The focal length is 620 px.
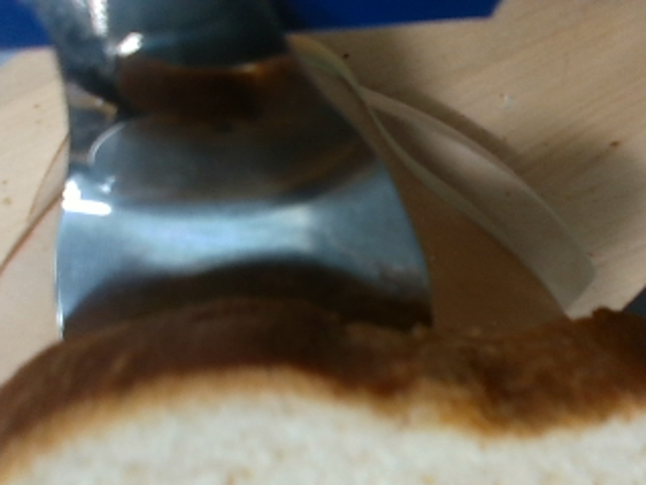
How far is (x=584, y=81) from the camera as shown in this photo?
12.2 cm

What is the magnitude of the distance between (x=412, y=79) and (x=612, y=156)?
4.8 centimetres

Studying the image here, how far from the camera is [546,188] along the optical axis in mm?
132

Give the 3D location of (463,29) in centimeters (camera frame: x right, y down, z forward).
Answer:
(2.4, -3.9, 11.4)

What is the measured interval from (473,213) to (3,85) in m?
0.091

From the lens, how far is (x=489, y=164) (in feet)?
0.406

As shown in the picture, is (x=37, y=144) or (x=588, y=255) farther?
(x=588, y=255)

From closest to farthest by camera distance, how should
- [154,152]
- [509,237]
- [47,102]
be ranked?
[154,152]
[47,102]
[509,237]

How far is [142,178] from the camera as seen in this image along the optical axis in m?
0.078

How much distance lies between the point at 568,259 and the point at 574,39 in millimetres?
47

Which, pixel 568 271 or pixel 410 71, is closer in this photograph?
pixel 410 71

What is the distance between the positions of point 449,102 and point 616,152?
39mm

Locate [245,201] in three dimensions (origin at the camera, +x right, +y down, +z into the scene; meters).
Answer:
(-0.011, -0.005, 0.079)

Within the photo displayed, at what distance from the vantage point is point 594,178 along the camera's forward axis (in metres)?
0.133

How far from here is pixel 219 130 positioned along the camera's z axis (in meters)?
0.078

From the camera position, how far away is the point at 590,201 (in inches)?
5.34

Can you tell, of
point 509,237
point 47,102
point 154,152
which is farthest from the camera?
point 509,237

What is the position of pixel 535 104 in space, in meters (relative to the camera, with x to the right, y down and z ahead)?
(0.040, -0.027, 0.123)

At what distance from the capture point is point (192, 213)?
7.9 centimetres

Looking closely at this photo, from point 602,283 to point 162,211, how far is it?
11.0cm

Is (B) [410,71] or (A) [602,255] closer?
(B) [410,71]

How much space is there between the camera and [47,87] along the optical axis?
0.110 m

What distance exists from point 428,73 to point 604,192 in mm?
49
